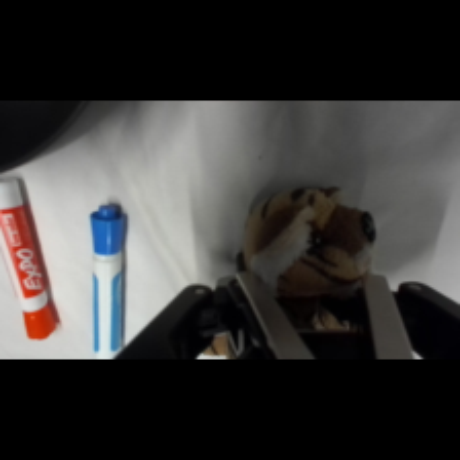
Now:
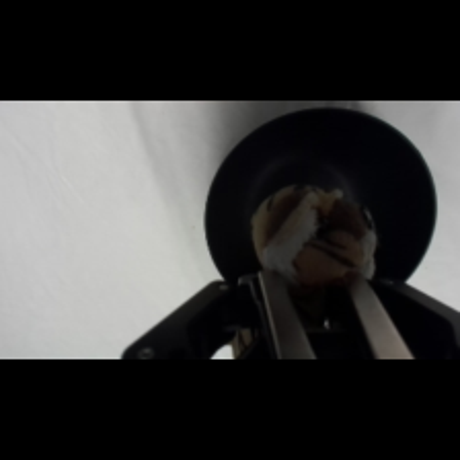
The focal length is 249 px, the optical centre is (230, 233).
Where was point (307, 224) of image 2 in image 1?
moved
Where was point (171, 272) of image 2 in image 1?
out of view
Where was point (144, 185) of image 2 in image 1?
out of view
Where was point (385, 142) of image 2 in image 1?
out of view
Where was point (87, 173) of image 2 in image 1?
out of view
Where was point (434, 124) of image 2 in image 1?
out of view
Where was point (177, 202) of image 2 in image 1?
out of view
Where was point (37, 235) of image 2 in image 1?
out of view
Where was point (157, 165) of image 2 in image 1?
out of view
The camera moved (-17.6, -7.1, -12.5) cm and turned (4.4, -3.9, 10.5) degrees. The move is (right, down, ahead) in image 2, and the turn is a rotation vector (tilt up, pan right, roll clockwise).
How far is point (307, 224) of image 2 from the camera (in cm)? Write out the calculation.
In image 1: it moved, so can't triangulate
Depth ≈ 10.9 cm
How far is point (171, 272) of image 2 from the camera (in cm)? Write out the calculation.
In image 1: out of view, so can't triangulate
Depth ≈ 29.0 cm
